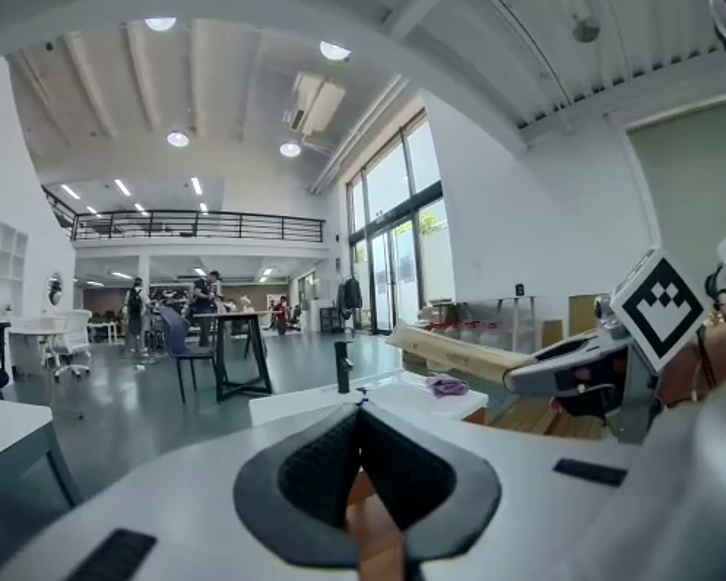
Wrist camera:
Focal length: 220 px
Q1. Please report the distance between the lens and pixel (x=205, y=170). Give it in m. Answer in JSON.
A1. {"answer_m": 5.14}

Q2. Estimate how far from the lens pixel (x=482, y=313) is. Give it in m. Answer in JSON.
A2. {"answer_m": 2.55}

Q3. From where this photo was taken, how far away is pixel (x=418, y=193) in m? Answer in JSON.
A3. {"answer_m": 3.76}

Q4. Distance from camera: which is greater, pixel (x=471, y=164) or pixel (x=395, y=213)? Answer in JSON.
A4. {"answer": "pixel (x=395, y=213)"}

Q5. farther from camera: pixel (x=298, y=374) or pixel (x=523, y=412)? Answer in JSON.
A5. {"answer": "pixel (x=298, y=374)"}

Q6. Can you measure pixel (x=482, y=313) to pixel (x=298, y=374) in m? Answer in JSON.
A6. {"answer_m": 2.34}

